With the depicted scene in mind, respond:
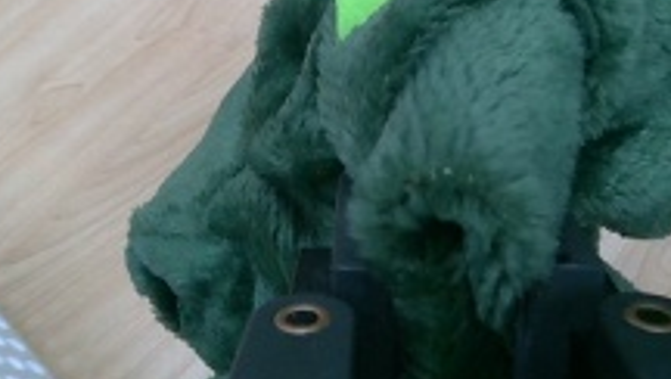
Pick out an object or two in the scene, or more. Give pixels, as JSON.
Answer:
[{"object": "plush", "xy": [514, 94]}]

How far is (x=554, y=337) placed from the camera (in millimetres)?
76

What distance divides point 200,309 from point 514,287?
0.07 metres

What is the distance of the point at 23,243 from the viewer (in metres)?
0.32

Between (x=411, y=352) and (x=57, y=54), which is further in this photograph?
(x=57, y=54)

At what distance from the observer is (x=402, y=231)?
0.08 metres

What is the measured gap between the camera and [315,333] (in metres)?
0.07

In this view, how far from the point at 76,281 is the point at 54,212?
37 mm

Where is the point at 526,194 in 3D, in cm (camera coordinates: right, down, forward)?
(2.1, 0.0, 7.2)

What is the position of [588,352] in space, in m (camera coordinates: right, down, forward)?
(0.028, 0.018, 0.074)

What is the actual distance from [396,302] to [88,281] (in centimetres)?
26.1

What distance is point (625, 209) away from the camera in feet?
0.29

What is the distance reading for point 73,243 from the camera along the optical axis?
320 mm

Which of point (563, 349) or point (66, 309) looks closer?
point (563, 349)

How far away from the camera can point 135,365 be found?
295mm

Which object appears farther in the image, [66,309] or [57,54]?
[57,54]

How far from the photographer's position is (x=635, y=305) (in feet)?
0.24

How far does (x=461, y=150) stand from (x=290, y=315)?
2.6cm
